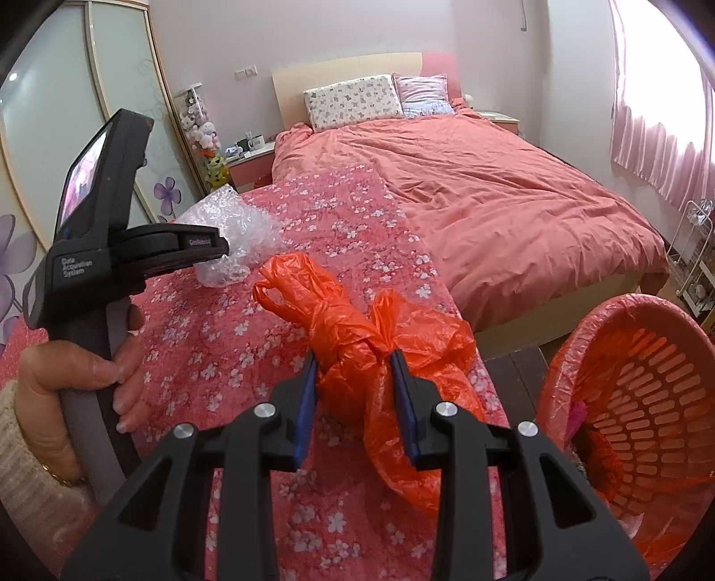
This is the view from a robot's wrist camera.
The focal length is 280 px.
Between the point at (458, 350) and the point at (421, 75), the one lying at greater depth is the point at (421, 75).
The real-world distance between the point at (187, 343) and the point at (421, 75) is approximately 238 cm.
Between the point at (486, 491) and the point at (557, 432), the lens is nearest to the point at (486, 491).
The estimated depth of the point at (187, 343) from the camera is 18 cm.
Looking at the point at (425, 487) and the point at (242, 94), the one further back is the point at (242, 94).
